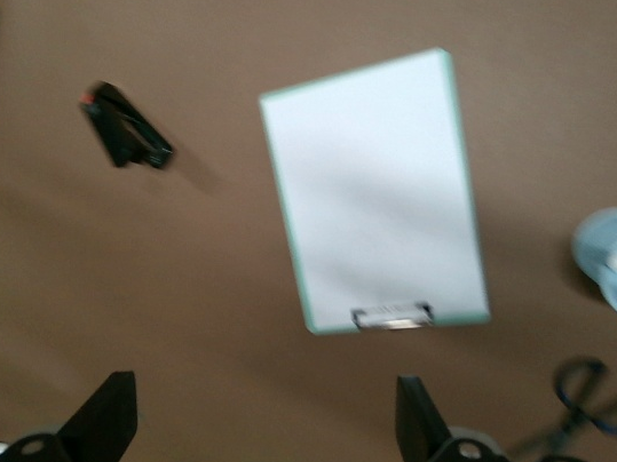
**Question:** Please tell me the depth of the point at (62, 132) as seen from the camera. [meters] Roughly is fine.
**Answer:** Approximately 0.64 m.

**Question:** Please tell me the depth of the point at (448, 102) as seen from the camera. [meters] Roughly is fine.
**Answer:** Approximately 0.49 m.

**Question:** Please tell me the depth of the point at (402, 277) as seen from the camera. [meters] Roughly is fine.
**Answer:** Approximately 0.54 m.

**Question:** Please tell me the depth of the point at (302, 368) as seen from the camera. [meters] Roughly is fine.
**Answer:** Approximately 0.60 m.

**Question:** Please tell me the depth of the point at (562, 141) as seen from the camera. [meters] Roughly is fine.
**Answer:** Approximately 0.46 m.

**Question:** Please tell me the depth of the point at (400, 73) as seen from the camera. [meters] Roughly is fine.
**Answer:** Approximately 0.49 m.

